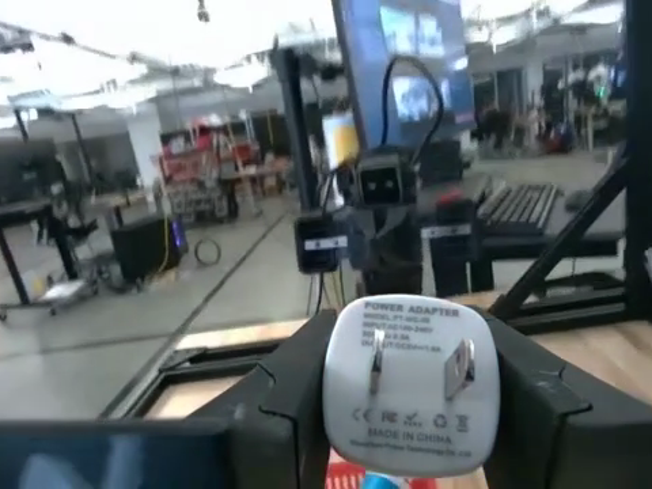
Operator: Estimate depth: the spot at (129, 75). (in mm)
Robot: 4739 mm
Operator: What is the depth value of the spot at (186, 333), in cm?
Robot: 297.8 cm
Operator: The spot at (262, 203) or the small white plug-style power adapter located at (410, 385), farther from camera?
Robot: The spot at (262, 203)
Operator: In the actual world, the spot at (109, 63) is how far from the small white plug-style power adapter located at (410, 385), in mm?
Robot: 5440 mm
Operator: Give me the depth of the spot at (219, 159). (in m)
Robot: 5.069 m
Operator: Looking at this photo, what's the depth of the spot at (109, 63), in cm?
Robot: 467.0 cm
